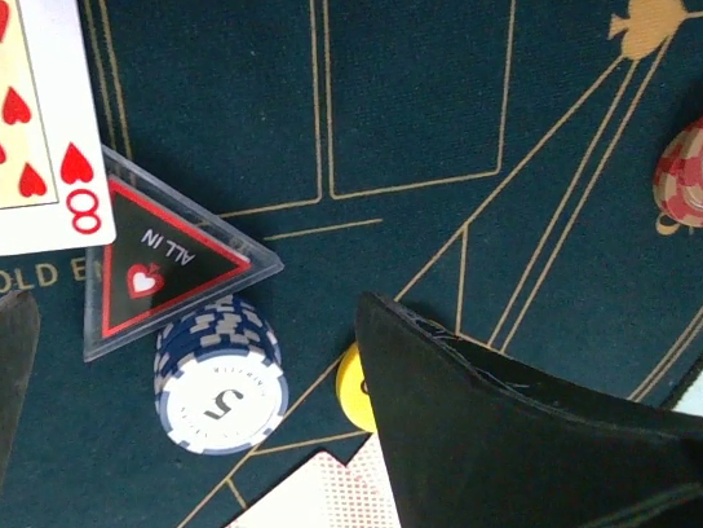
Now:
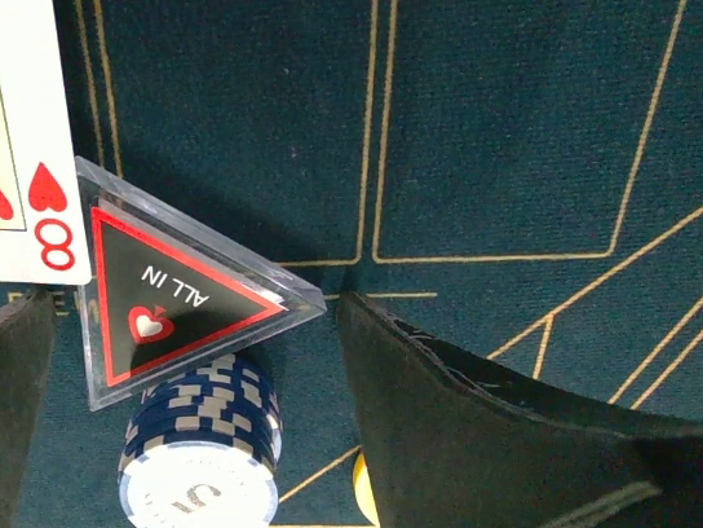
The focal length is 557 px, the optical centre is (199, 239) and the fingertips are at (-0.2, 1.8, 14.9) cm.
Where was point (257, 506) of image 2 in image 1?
[272, 401]
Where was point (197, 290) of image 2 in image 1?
[185, 250]
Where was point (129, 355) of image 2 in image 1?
[126, 309]
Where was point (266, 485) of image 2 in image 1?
[278, 382]
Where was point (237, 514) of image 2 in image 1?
[257, 412]
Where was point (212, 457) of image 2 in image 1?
[234, 363]
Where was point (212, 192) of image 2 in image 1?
[203, 155]
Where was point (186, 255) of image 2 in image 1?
[178, 220]
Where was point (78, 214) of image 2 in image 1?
[103, 182]
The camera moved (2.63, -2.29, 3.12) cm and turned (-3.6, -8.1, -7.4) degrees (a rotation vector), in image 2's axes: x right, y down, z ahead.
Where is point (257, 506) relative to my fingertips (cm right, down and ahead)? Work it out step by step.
Same point in image 1: (272, 401)
Lens distortion: small
Corrected for the turn = (272, 401) rotated by (3.6, 8.1, 7.4) degrees = (332, 381)
Disparity in y = 381 - 506 = -125 px
Pixels from centre = 381 - 239 = 142 px
Depth = (focal length * move down - pixels from centre * move ahead) / disparity = (557 * (-2.29) - 142 * 3.12) / (-125) = (-1275.53 - 443.04) / (-125) = -1718.57 / (-125) = 13.7 cm
Right of the camera = (x - centre x) * depth / focal length = (257 - 199) * 13.7 / 557 = 1.4 cm
Down from the camera = (y - centre y) * depth / focal length = (506 - 239) * 13.7 / 557 = 6.6 cm
Offset = (right, down, depth) - fingertips = (1.4, 6.6, 13.7) - (-0.2, 1.8, 14.9) = (1.6, 4.8, -1.2) cm
Would closing now pinch that exact spot? no
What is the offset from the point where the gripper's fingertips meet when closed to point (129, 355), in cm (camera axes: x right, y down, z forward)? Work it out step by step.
Same point in image 1: (126, 309)
Lens distortion: small
Corrected for the turn = (126, 309) rotated by (3.6, 8.1, 7.4) degrees = (199, 268)
Disparity in y = 268 - 355 = -87 px
Pixels from centre = 268 - 239 = 29 px
Depth = (focal length * move down - pixels from centre * move ahead) / disparity = (557 * (-2.29) - 29 * 3.12) / (-87) = (-1275.53 - 90.48) / (-87) = -1366.01 / (-87) = 15.7 cm
Right of the camera = (x - centre x) * depth / focal length = (129 - 199) * 15.7 / 557 = -2.0 cm
Down from the camera = (y - centre y) * depth / focal length = (355 - 239) * 15.7 / 557 = 3.3 cm
Offset = (right, down, depth) - fingertips = (-2.0, 3.3, 15.7) - (-0.2, 1.8, 14.9) = (-1.8, 1.5, 0.8) cm
Would closing now pinch that exact spot? maybe
